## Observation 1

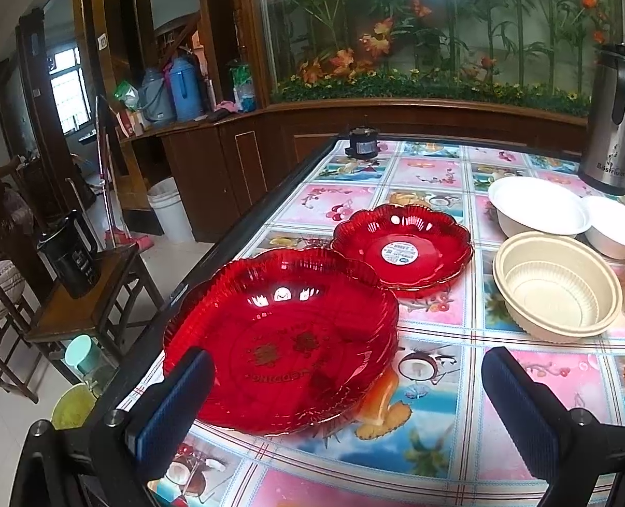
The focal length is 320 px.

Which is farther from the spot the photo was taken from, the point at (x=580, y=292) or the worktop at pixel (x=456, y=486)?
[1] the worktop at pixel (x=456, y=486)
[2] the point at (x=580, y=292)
2
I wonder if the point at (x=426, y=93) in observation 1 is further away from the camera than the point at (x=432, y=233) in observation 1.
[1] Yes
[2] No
1
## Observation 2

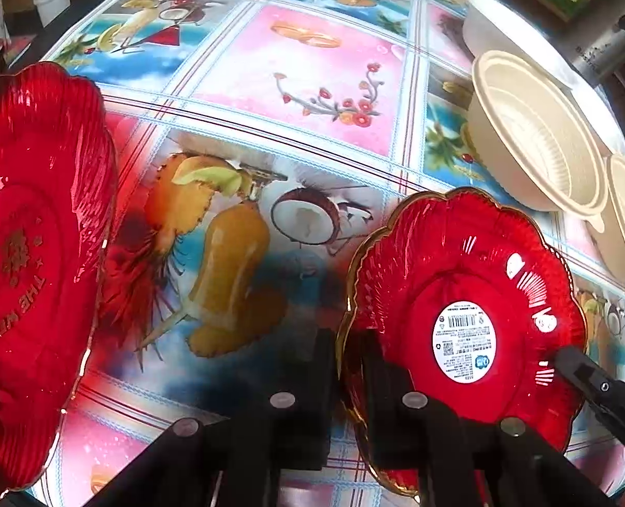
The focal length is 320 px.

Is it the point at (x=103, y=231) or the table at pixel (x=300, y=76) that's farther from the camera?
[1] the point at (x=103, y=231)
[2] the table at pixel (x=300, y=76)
2
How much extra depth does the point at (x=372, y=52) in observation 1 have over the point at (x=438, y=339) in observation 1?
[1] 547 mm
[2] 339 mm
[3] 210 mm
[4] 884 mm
4
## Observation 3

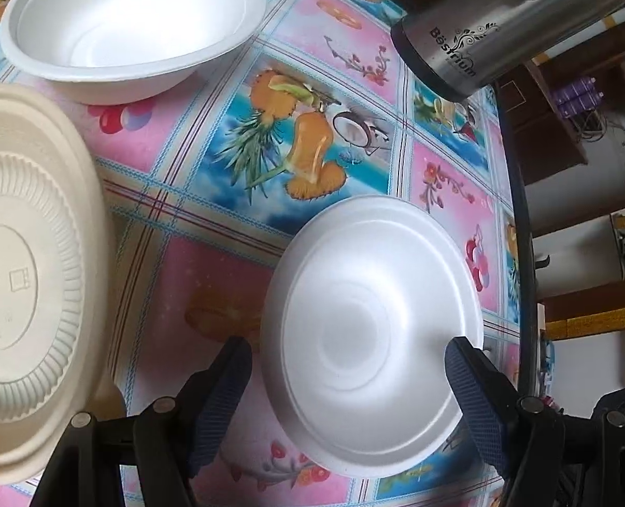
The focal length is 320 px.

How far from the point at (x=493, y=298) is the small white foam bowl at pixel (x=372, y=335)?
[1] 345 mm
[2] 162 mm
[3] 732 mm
2
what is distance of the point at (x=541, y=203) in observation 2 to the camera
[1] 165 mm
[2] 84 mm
1
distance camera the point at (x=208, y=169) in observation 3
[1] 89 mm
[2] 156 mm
2
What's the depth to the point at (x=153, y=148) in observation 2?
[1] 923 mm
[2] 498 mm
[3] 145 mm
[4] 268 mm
3
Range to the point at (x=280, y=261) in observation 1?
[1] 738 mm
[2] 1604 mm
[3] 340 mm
3
